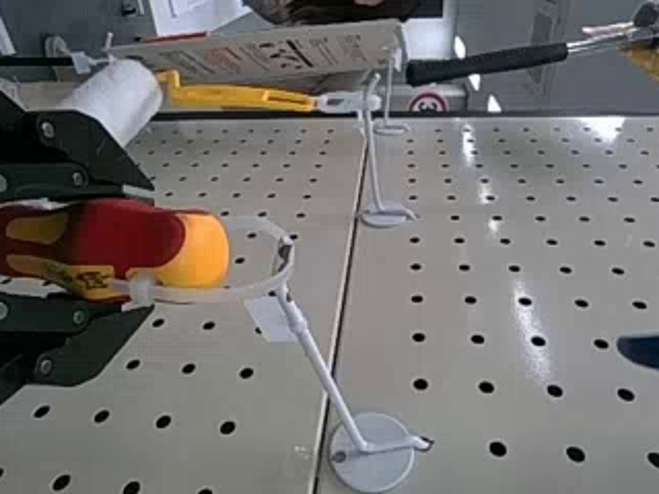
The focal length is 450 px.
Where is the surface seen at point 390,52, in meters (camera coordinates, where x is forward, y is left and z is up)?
(0.407, -0.056, 0.178)

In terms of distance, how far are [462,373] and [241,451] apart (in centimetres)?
10.2

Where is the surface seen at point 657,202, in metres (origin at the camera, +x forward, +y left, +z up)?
(0.315, -0.235, 0.032)

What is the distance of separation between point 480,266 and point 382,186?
0.122 meters

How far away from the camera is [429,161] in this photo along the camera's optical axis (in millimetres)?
397

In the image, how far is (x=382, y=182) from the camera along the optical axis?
370 mm

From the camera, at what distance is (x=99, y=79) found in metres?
0.284

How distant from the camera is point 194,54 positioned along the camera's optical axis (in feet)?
1.375

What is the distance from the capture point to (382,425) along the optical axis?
0.183m

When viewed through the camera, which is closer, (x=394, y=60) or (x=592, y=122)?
(x=394, y=60)

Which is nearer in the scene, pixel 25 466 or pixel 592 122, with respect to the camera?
pixel 25 466

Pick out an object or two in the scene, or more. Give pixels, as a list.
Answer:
- white hook (324,361)

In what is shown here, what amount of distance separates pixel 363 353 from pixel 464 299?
0.222ft

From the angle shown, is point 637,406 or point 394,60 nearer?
point 637,406

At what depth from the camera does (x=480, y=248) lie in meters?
0.285

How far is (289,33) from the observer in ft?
1.275

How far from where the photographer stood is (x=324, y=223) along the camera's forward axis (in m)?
0.322

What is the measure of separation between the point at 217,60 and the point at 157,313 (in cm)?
28.4
